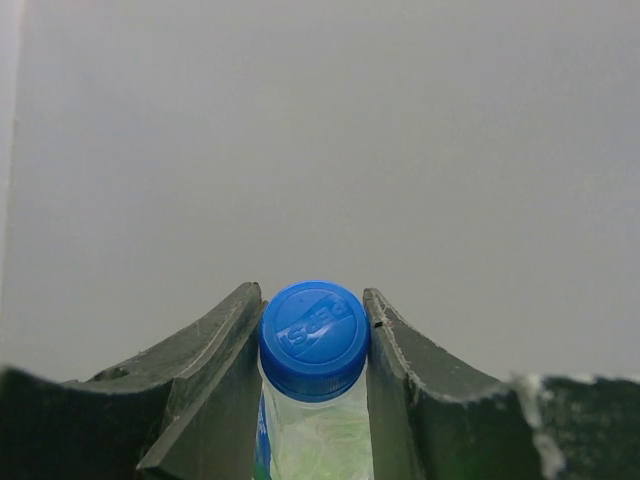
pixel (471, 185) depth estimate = 500 mm
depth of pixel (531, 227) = 504 mm
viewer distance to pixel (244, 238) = 533 mm
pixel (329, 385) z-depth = 111 mm
